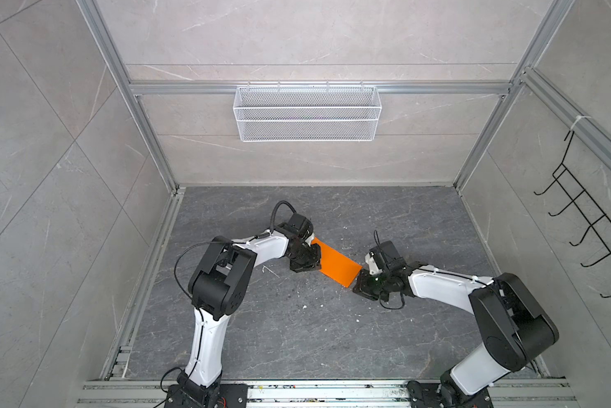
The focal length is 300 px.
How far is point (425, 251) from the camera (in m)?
1.04
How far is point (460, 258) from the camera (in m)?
1.02
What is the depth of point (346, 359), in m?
0.81
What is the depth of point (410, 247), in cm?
104.7
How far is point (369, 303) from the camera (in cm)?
92.0
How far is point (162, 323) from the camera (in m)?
0.88
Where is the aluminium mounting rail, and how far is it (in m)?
(113, 399), 0.763 m
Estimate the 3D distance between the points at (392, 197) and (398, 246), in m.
0.23
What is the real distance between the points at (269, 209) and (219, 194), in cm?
22.2
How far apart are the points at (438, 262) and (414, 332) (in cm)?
26.8
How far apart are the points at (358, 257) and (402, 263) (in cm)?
26.9
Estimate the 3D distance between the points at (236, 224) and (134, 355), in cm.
50.0
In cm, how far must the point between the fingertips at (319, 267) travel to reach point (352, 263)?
11.4
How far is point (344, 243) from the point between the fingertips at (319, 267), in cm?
13.2
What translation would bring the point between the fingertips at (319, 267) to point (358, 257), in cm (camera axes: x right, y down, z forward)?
13.3, -2.8, 2.7
